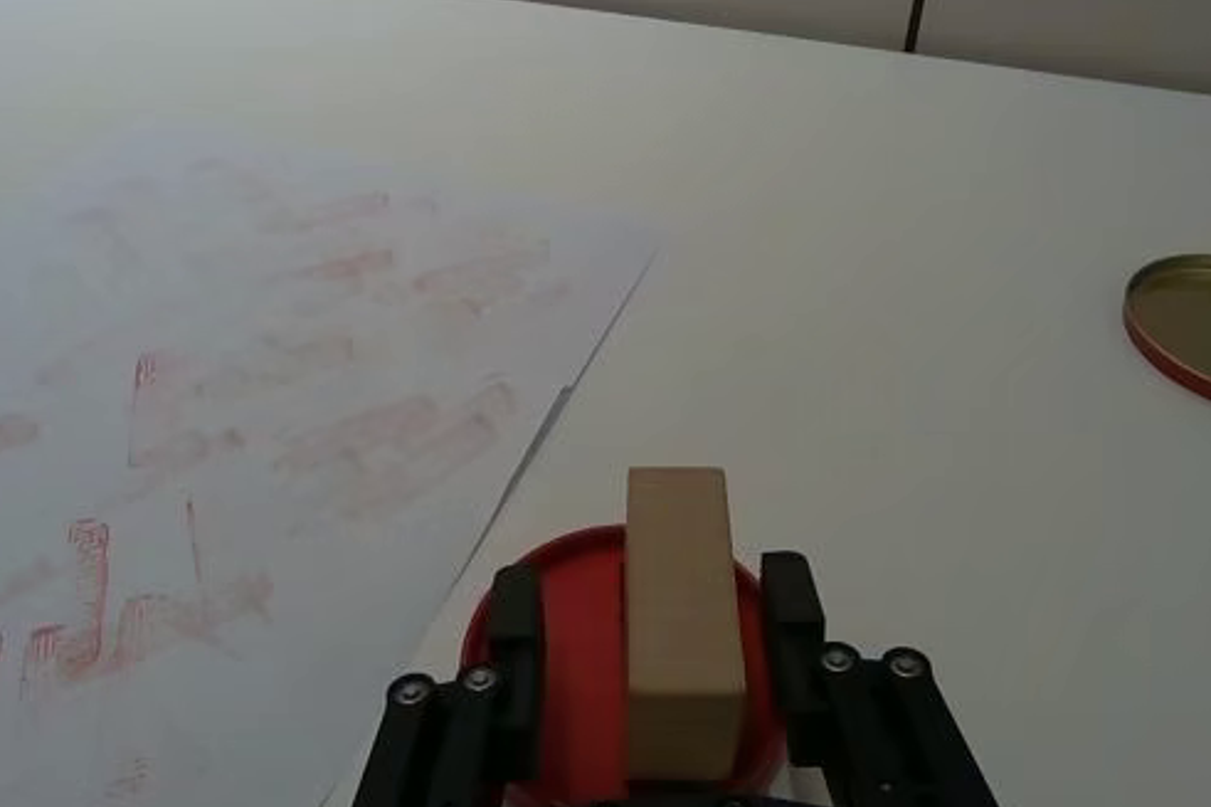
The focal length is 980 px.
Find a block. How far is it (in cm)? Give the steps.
Pixel: (681, 593)
Edge pixels: (684, 470), (684, 778)
Size in pixels = 778 - 470 = 308 px
True size ~ 5.2 cm
Depth = focal length * true size / size in pixels = 980 * 5.2 / 308 = 16.5 cm
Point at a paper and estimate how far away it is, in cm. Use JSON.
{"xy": [181, 455], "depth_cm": 24.4}
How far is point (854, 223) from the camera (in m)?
0.32
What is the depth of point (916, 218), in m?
0.32
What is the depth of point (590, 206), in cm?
32.6
